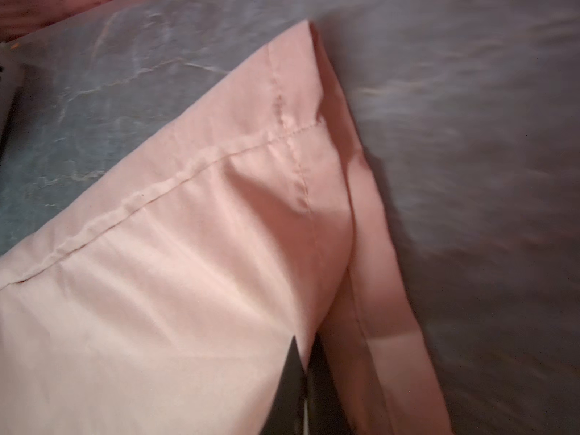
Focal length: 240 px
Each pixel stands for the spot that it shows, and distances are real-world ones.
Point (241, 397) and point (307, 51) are 14.1cm apart.
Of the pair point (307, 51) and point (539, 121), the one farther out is point (307, 51).
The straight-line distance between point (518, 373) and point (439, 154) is 6.7cm.
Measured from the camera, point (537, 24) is 7.4cm away.
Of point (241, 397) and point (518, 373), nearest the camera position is point (518, 373).
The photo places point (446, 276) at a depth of 8.0cm.
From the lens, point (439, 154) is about 8.4cm away.
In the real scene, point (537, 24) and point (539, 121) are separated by 3.1cm, point to point.
